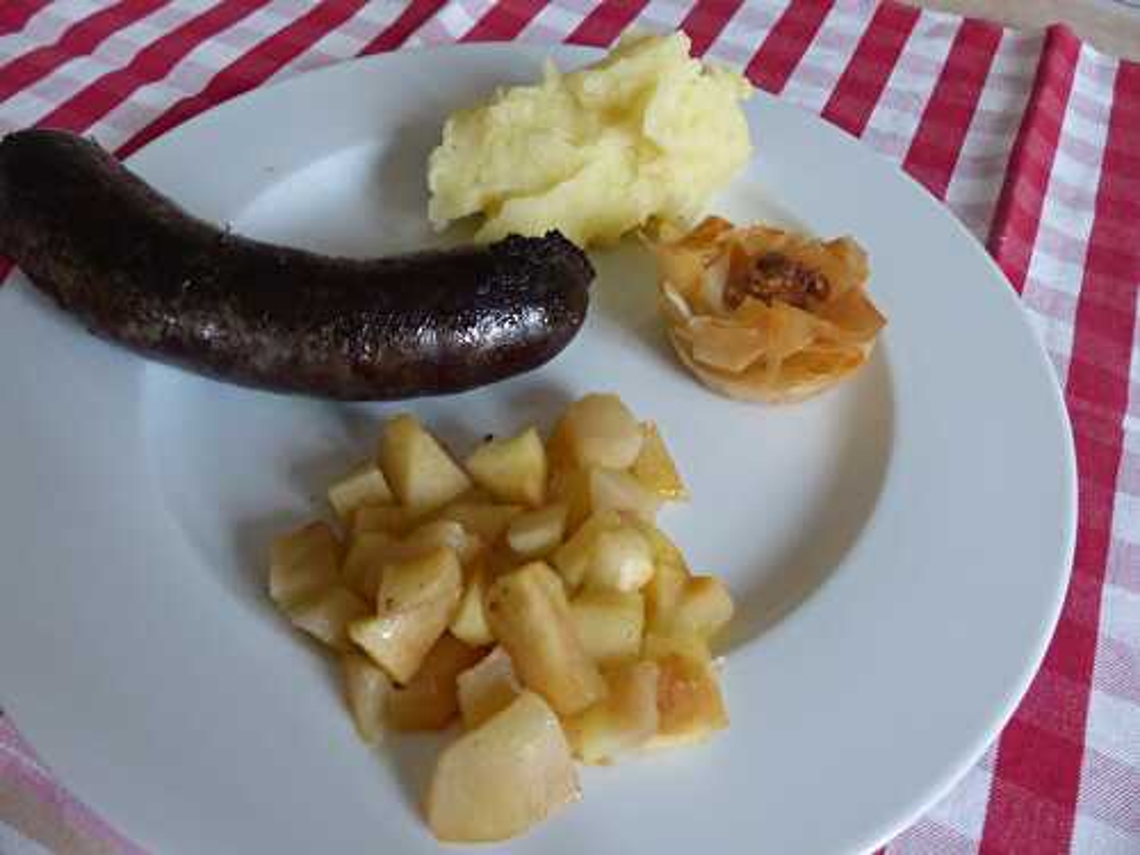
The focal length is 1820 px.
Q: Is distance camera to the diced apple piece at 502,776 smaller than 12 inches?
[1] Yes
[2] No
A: 2
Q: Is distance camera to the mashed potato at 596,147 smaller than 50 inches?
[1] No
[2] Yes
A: 2
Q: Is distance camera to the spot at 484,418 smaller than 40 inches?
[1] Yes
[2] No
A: 1
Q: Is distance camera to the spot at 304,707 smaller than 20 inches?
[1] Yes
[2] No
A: 1
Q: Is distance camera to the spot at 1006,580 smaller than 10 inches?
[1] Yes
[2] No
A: 2
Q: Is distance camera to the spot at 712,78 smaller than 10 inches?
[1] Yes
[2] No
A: 2
